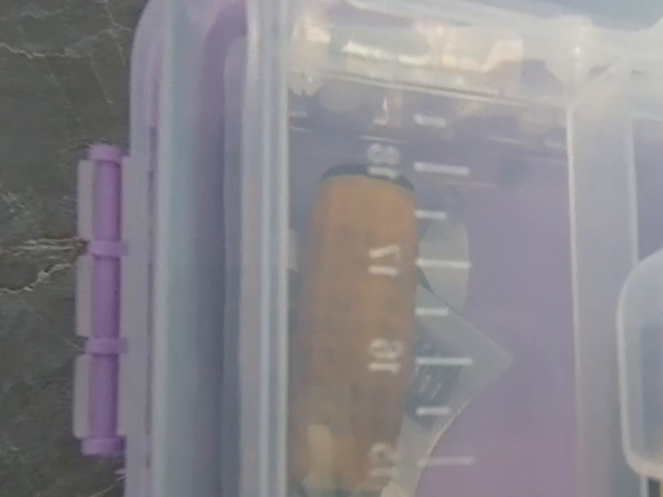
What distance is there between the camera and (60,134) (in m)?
0.199

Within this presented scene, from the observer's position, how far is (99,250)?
11.6cm

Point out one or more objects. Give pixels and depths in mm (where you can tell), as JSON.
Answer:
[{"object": "wrench", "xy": [458, 365]}, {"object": "purple hinges", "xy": [101, 300], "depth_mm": 115}]

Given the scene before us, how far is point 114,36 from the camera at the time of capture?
8.19 inches

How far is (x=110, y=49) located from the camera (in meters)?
0.207

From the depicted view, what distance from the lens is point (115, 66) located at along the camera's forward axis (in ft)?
0.676

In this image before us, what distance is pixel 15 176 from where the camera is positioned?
195 mm

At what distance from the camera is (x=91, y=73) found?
0.671ft
